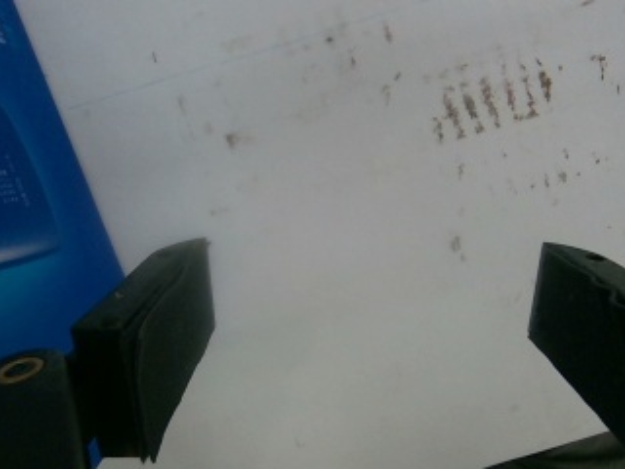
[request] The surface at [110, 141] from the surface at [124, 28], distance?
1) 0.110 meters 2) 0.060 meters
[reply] 2
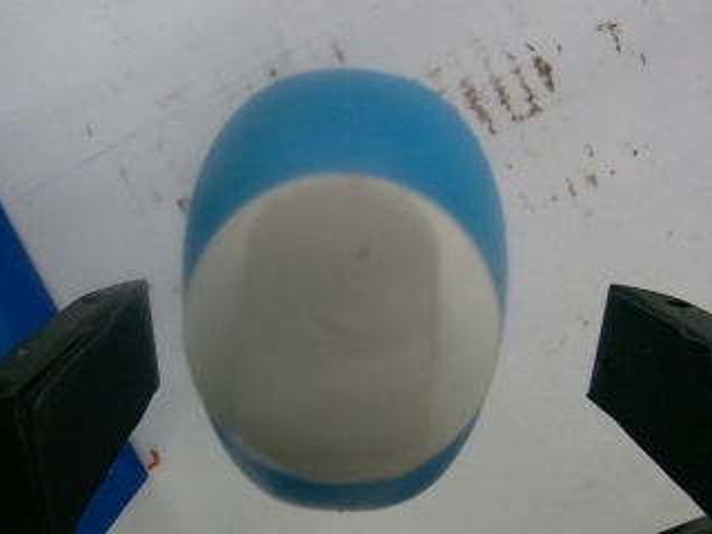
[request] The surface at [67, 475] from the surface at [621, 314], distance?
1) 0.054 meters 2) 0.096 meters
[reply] 2
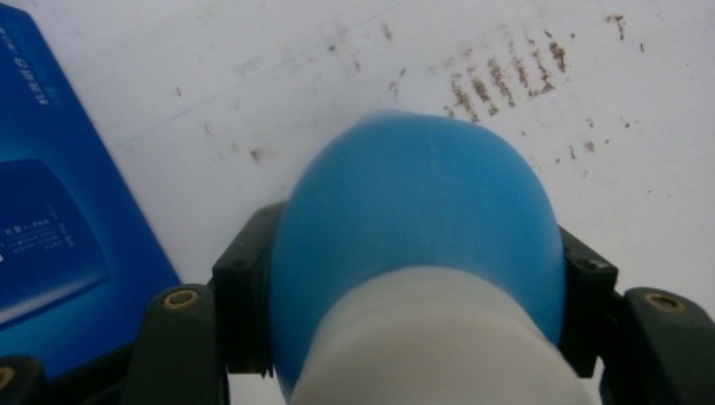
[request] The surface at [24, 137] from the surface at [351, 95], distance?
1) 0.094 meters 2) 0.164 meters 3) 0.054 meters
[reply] 2
